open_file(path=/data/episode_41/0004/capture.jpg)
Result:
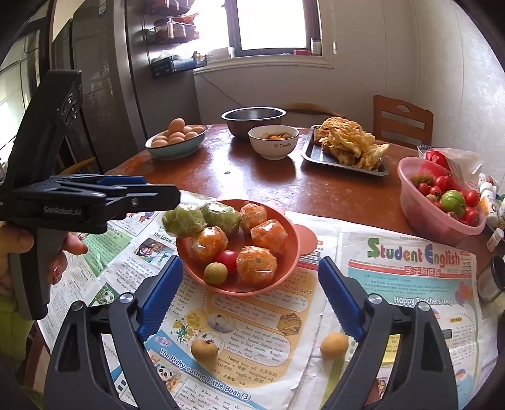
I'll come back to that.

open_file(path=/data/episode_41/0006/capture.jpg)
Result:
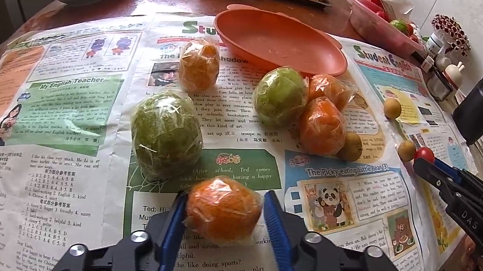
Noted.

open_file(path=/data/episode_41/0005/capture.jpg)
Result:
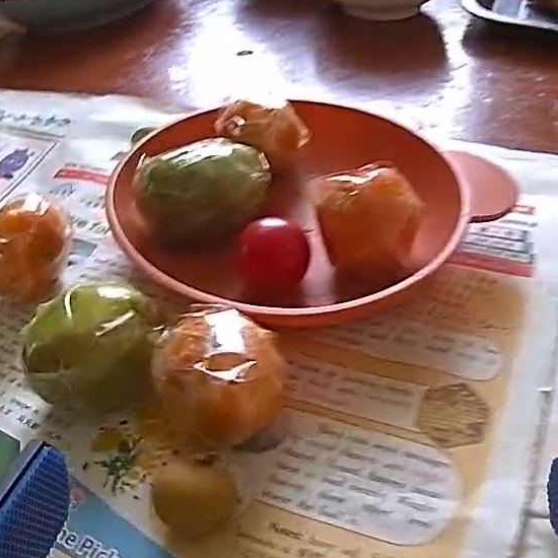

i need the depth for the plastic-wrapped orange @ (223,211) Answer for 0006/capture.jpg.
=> Maybe 0.095 m.
